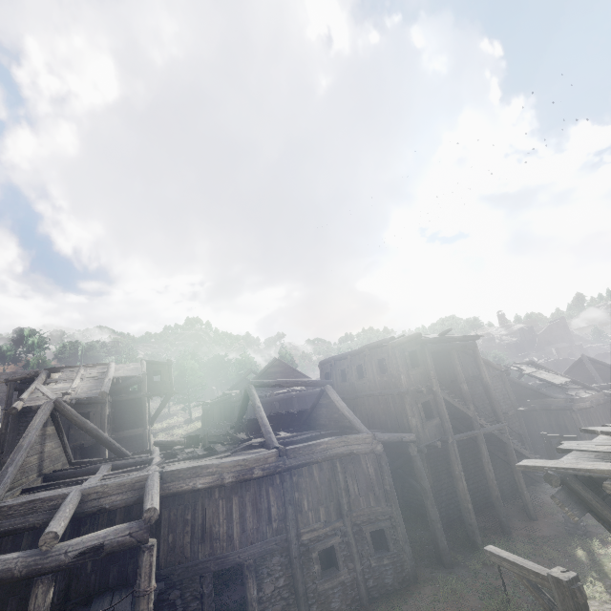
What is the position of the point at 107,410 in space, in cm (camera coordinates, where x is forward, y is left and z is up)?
(2200, 1427, -753)

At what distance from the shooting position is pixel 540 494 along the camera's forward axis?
19906mm

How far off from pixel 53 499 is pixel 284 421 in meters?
13.4

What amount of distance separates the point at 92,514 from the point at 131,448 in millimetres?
18371

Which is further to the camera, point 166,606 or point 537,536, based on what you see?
point 537,536

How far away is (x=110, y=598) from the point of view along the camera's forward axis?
352 inches

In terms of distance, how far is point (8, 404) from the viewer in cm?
2334

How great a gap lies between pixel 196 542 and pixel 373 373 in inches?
479

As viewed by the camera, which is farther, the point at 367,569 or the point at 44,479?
the point at 44,479

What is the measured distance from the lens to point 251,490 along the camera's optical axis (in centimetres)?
1175

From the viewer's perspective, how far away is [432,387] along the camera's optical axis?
17.1m

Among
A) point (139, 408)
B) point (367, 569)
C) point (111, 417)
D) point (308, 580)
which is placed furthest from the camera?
point (139, 408)

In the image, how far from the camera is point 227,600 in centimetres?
1243

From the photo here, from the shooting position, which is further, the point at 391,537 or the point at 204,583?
the point at 391,537

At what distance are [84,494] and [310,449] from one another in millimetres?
8038

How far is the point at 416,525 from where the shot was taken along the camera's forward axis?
17359 mm

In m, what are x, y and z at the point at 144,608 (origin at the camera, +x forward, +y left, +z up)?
(7.86, 4.14, -7.79)

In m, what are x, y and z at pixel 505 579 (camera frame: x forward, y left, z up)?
(12.51, -8.19, -11.24)

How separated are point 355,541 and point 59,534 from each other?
10227 millimetres

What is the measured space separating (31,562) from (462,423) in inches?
841

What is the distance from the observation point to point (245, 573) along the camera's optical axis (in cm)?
1075

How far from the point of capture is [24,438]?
38.4ft

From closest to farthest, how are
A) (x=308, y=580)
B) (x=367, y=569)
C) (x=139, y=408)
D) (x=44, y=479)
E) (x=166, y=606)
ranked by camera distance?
1. (x=166, y=606)
2. (x=308, y=580)
3. (x=367, y=569)
4. (x=44, y=479)
5. (x=139, y=408)
